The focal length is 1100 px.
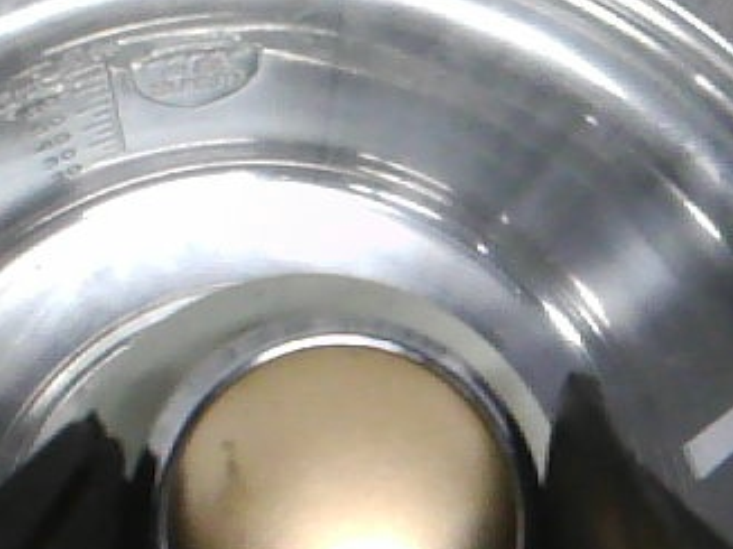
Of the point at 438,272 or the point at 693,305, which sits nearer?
the point at 693,305

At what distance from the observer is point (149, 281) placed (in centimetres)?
26.1

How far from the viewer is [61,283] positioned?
0.25 metres

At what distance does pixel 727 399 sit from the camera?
22.0cm

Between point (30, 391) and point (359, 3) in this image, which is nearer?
point (359, 3)

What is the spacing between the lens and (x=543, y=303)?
0.26m

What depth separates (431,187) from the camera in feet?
0.84

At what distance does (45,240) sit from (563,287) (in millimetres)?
117

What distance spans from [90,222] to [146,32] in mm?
54

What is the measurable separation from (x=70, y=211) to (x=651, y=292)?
0.13m

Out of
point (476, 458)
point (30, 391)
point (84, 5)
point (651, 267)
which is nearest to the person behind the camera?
point (476, 458)

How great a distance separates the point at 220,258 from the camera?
0.26 metres

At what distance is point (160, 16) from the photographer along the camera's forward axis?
214 mm

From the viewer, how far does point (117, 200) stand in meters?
0.25

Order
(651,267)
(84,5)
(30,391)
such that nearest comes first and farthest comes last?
(84,5), (651,267), (30,391)

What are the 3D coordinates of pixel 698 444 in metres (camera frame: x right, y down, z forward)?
(0.068, 0.035, 0.227)

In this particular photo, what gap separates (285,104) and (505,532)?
0.486ft

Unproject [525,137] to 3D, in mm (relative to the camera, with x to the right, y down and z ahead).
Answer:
(34, -29, 232)

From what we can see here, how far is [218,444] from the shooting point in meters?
0.11

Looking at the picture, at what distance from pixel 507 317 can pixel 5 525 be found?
7.16 inches

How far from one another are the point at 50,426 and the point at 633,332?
13.6 cm

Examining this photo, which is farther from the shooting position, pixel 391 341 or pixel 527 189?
pixel 527 189

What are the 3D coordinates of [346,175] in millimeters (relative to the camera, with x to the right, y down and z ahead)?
(-5, -24, 261)
